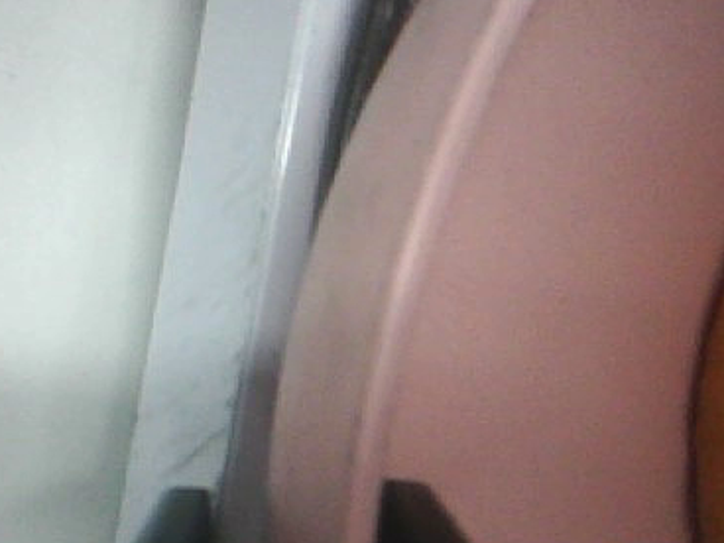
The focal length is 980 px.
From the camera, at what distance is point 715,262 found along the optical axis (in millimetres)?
157

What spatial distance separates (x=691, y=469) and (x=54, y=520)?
0.101 meters

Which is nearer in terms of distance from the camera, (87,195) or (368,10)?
(368,10)

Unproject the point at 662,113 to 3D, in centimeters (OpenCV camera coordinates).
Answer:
(4.3, -2.3, 14.8)

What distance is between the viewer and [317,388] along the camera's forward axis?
0.100 m

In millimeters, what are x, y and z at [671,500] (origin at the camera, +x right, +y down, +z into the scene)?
(48, 36, 157)

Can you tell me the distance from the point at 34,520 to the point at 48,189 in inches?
2.07

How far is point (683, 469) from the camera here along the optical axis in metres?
0.157

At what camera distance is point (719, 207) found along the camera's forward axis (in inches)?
6.15

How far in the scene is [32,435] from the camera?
151 millimetres

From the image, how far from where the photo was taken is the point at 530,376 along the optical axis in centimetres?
14.1

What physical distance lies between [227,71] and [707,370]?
0.281 ft

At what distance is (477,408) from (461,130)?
55 millimetres

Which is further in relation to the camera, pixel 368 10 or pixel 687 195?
pixel 687 195

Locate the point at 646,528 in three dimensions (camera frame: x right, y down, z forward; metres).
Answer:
(0.043, 0.040, 0.154)

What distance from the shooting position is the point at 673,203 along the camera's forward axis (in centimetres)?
15.2

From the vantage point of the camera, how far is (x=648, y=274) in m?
0.151

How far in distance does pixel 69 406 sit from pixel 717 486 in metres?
0.101

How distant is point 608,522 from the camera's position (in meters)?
0.151
